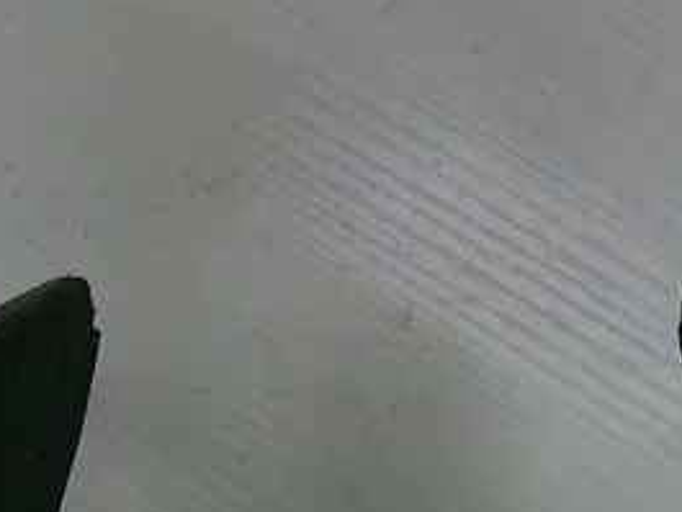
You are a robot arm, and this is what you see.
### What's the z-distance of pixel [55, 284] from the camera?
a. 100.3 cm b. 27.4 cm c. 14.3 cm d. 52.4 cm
c. 14.3 cm

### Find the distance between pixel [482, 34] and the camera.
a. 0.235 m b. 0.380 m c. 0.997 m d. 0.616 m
a. 0.235 m

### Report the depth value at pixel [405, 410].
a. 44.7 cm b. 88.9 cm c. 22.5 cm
c. 22.5 cm

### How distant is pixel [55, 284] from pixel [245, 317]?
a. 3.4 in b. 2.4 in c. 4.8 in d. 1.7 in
a. 3.4 in

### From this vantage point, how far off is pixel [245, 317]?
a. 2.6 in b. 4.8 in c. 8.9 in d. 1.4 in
c. 8.9 in

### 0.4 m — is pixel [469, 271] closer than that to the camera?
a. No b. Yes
b. Yes

